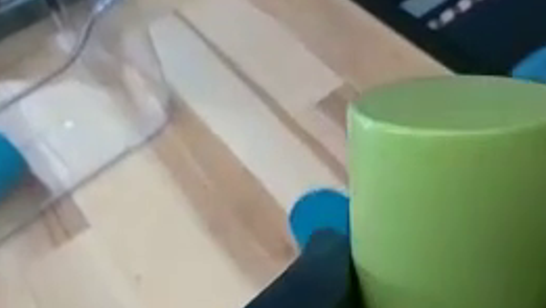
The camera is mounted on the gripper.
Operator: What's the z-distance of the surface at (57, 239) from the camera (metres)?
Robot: 0.410 metres
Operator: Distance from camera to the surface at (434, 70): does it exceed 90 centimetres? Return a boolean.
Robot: false
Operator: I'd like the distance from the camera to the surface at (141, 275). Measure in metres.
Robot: 0.380 metres
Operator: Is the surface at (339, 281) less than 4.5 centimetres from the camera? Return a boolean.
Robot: false
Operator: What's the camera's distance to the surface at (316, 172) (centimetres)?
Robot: 39.8 centimetres
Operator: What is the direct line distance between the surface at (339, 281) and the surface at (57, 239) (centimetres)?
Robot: 35.1 centimetres
